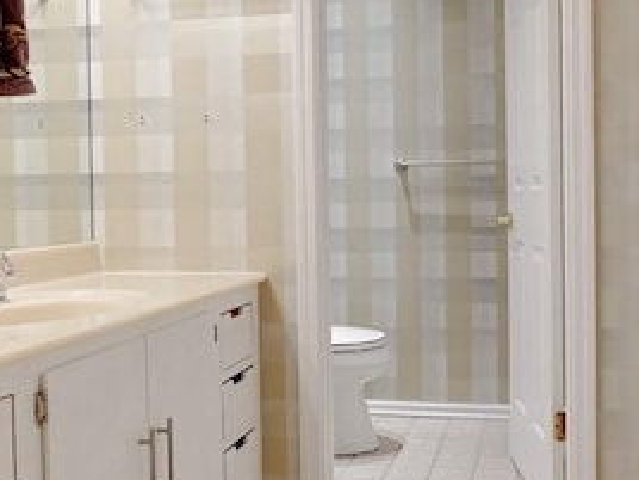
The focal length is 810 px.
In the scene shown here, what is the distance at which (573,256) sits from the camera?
223 cm

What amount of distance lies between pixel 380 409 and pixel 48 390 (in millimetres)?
2565

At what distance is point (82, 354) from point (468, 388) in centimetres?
249

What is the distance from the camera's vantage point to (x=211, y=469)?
2138 millimetres

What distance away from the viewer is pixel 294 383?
2.49 meters

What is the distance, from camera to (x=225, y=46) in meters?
2.50

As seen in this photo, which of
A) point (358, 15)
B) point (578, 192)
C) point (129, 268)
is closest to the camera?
point (578, 192)

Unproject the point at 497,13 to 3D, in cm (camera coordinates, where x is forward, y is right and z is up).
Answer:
(360, 82, 104)

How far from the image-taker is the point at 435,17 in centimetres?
369

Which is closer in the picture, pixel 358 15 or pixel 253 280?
pixel 253 280

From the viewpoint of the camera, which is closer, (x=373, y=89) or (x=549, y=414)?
(x=549, y=414)

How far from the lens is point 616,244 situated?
7.23 feet

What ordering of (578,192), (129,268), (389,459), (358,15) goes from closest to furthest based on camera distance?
(578,192) → (129,268) → (389,459) → (358,15)

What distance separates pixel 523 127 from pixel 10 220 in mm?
1623

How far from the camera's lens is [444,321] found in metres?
3.77

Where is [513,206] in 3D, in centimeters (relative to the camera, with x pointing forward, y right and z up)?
(287, 71, 12)

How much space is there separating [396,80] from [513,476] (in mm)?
1853

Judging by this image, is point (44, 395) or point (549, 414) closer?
point (44, 395)

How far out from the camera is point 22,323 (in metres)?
2.07

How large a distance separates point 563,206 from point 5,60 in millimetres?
1520

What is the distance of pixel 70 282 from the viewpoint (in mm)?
2442

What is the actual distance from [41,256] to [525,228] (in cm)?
152

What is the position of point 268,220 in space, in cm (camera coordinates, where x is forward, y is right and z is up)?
(249, -15, 6)
